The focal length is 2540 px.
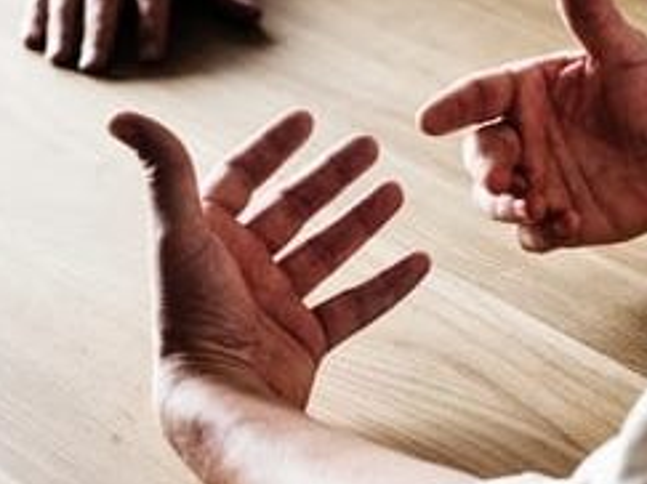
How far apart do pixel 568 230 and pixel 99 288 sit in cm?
27

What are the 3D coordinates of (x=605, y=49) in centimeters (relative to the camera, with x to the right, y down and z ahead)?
(17, -11, 150)

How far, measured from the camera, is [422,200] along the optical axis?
1.53m

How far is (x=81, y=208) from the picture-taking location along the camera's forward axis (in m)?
1.52

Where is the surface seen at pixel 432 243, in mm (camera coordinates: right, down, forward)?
(64, 1, 1487)

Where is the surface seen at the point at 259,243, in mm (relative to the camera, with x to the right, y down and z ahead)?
(-36, 1, 1425)

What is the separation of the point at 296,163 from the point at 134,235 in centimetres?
11

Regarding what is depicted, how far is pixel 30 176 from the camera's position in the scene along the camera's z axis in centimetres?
156

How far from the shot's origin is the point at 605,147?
149 centimetres

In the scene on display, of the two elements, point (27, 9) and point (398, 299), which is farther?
point (27, 9)

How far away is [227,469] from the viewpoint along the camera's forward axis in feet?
4.14

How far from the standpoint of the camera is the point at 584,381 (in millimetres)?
1361

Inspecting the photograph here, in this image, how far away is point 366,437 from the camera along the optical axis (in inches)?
52.2

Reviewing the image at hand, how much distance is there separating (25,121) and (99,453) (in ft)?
1.21

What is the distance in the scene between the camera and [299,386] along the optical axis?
1345 mm

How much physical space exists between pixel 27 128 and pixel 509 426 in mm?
439

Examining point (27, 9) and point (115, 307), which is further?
point (27, 9)

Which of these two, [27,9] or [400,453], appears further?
[27,9]

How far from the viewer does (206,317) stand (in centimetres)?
135

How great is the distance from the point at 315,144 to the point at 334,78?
0.10 m

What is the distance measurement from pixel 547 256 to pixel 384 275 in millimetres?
120
